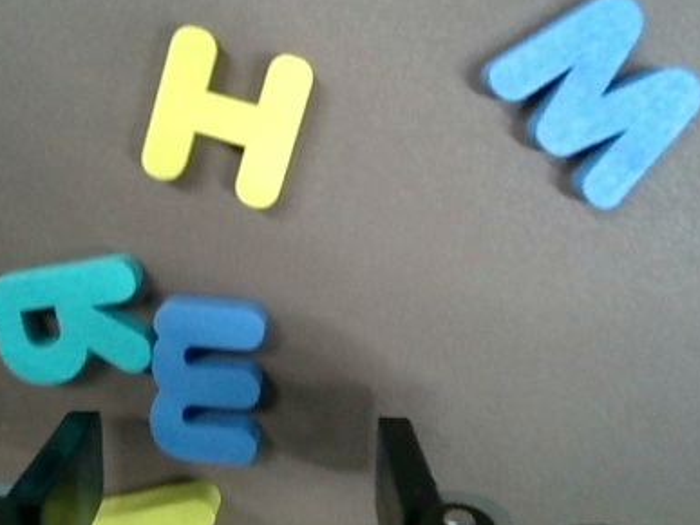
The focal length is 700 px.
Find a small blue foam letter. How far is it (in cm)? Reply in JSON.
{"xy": [641, 114], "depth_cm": 14.0}
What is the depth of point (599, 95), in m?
0.140
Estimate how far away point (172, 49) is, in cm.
14.1
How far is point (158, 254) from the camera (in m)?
0.157
